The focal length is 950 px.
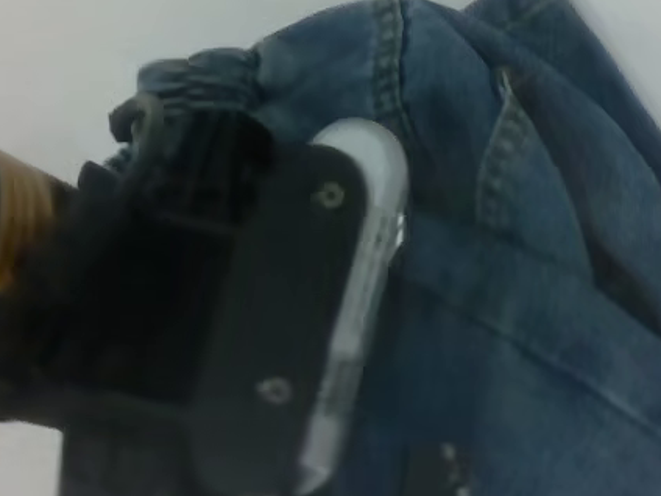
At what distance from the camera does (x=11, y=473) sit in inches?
16.36

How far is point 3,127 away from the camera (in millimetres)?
477

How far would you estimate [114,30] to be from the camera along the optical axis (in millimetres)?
451

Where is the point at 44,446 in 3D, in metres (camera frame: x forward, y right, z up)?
(0.409, -0.121, -0.085)

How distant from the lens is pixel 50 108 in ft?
1.51

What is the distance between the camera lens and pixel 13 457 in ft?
1.37

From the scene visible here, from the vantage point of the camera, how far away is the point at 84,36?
1.512ft

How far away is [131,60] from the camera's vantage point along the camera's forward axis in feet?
1.44

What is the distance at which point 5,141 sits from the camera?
1.551 ft

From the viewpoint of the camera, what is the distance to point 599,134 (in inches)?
10.85
